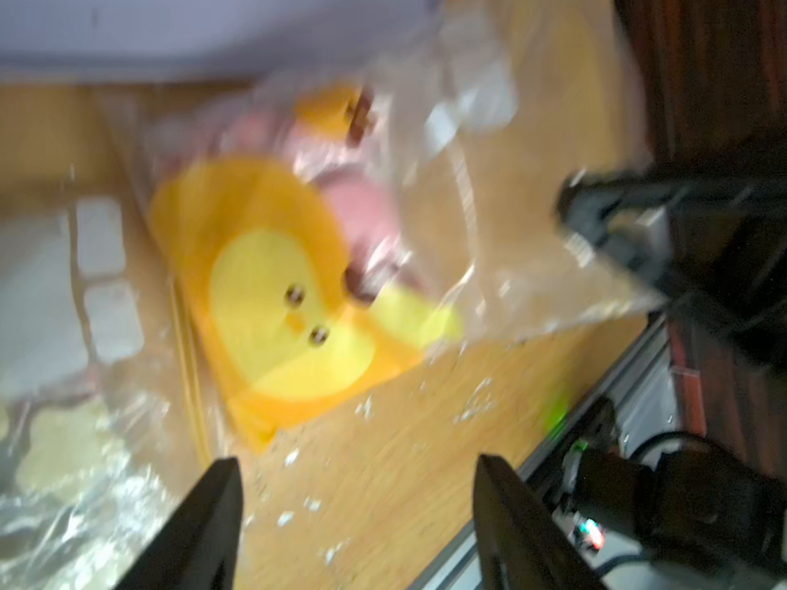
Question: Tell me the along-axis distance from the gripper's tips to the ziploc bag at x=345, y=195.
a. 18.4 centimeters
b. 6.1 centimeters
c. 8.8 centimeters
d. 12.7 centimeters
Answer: c

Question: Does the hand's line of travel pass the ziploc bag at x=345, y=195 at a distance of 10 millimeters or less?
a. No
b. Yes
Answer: a

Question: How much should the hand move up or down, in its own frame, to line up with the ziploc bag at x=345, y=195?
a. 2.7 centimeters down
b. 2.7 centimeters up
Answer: b

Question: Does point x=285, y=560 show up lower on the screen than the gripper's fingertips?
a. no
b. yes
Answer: b

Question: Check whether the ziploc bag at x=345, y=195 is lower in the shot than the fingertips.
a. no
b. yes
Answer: a

